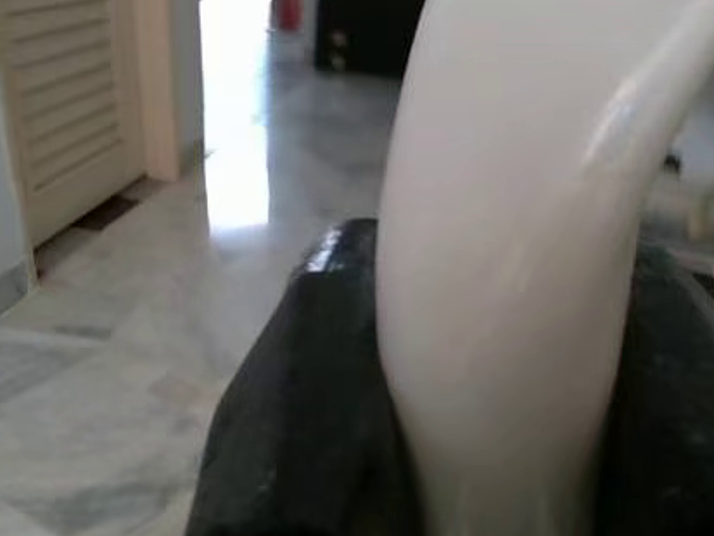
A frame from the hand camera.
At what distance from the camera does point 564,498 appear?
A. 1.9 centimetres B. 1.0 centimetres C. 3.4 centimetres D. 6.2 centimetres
D.
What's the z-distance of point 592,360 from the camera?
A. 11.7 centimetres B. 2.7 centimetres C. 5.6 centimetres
C.
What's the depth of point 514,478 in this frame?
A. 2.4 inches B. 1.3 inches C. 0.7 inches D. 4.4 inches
A.
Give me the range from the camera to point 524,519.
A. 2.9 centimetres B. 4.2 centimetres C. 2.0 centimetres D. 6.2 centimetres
D.
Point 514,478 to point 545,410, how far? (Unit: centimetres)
0.7 centimetres.
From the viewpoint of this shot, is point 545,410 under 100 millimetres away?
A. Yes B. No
A.
